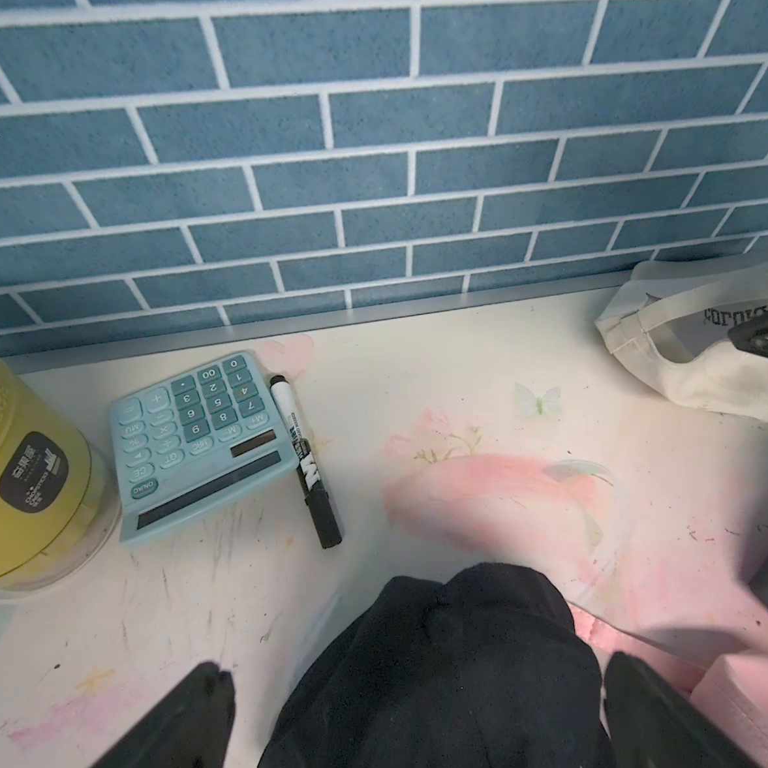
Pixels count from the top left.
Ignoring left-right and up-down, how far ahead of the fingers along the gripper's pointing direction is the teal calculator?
The along-axis distance from the fingertips to the teal calculator works out to 22.1 cm.
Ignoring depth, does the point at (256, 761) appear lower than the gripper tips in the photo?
Yes.
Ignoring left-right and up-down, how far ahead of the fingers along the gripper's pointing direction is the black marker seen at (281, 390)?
The along-axis distance from the fingertips to the black marker works out to 27.0 cm.
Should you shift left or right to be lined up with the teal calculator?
In this image, the teal calculator sits on the gripper's left.
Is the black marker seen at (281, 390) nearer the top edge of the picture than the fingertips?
Yes.
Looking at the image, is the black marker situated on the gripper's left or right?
Horizontally, the black marker is offset from the gripper to the left.
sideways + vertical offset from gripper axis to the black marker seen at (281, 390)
To center the black marker seen at (281, 390) on the tool axis, the gripper moves 11.2 cm to the left and 5.7 cm down.
